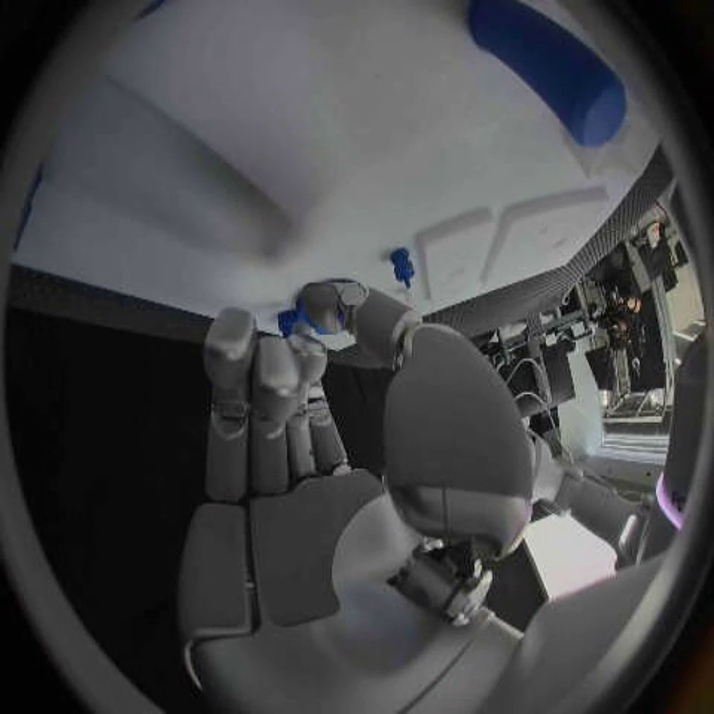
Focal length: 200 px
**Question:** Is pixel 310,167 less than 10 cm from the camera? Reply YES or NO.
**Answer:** YES.

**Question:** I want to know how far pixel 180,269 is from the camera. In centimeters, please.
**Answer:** 8.7

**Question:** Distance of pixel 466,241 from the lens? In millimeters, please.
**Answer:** 118

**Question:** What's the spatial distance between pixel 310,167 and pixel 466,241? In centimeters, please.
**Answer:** 11.0

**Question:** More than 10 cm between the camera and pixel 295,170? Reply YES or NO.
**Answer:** NO.

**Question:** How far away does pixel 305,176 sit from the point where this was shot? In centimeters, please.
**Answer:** 6.6

